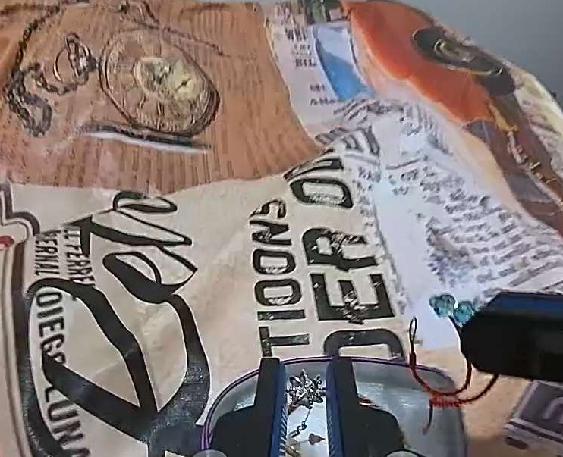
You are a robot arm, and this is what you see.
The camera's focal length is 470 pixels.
- Is the surface at (x=168, y=129) in excess of 70 cm from the lens? Return a boolean.
- False
- I want the one farther from the camera, the surface at (x=413, y=208) or the surface at (x=451, y=314).
- The surface at (x=413, y=208)
- the surface at (x=171, y=229) further than 66 cm from cam
Return a boolean.
- False
